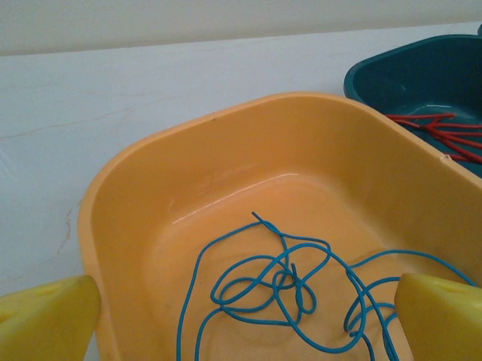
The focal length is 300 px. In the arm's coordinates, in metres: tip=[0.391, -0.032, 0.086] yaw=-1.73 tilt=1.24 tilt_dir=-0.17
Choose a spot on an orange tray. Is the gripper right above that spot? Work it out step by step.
Orange tray: pixel (120, 188)
Spot straight below the gripper: (245, 352)
Error right in the image ~ -0.060 m
Error up in the image ~ 0.058 m
Image right, in the arm's axes = (cos(yaw), sin(yaw)) = (cos(-1.73), sin(-1.73)) = (-0.159, -0.987)
Image up, in the arm's axes = (-sin(yaw), cos(yaw)) = (0.987, -0.159)
Move = error right * image right + error up * image up = -0.060 * (-0.159, -0.987) + 0.058 * (0.987, -0.159) = (0.067, 0.050) m
Target = tip + move = (0.391, -0.032) + (0.067, 0.050) = (0.458, 0.018) m
Distance to move = sqrt(0.067**2 + 0.050**2) = 0.084 m
Lined up (within 0.02 m)? 0.084 >= 0.02, so no
